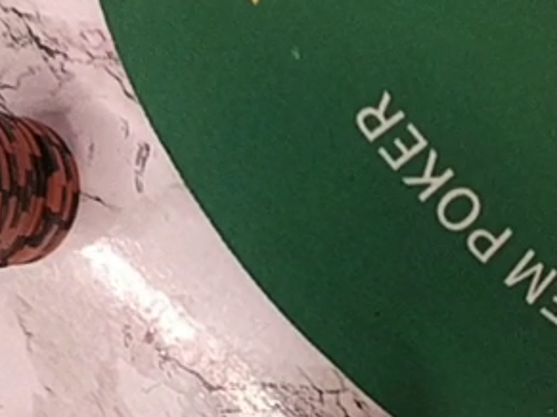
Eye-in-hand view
Q: Is the spot at (77, 324) less than 11 cm from the camera?
A: no
Q: Camera distance of the spot at (247, 184), in cm?
A: ~16 cm
Q: Give the depth of the spot at (161, 232) relative to the camera. (in cm)
A: ~17 cm
